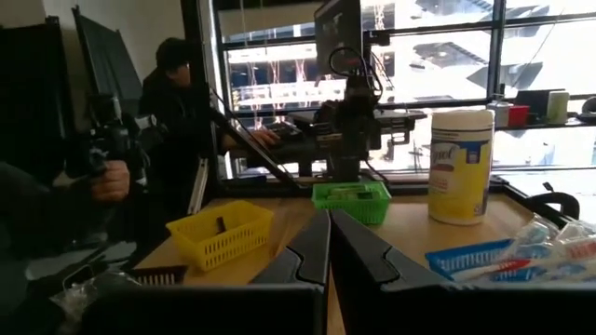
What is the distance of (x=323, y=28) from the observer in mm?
1430

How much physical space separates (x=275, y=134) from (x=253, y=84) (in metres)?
2.501

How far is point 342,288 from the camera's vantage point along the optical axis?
0.085m

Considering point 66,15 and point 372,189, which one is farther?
point 66,15

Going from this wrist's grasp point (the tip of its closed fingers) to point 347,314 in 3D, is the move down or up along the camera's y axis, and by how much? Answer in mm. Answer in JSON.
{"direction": "down", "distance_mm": 20}

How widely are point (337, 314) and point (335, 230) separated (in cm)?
31.5

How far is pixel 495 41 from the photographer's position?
3189 mm

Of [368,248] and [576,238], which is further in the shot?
[576,238]

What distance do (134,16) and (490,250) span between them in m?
3.606

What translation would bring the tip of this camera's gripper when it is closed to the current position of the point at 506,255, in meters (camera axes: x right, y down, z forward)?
(0.237, 0.090, 0.257)

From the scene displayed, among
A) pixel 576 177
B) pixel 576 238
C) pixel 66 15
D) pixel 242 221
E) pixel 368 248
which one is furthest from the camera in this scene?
pixel 576 177

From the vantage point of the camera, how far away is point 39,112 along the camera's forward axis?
2.243 metres

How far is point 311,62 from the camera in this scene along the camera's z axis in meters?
3.323

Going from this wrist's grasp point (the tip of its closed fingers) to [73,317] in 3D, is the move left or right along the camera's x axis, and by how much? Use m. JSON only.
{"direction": "left", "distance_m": 0.250}

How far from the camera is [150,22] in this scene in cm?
299.6

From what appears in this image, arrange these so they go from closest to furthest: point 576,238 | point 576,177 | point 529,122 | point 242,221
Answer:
point 576,238
point 242,221
point 529,122
point 576,177

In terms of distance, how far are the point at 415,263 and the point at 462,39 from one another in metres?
3.864

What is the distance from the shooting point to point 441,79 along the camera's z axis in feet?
10.985

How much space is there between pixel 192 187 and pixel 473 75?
3465 mm

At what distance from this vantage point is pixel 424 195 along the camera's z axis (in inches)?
28.80

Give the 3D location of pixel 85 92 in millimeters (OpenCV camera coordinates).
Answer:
(-1770, -603, 2414)

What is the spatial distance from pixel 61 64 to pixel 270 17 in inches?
77.40

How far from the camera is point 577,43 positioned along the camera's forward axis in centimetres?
307.1

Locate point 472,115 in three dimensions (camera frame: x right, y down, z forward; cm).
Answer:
(29.3, -8.9, 52.1)

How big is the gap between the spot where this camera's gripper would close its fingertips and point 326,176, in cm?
76.4

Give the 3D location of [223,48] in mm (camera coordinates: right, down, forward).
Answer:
(-915, -1354, 3438)
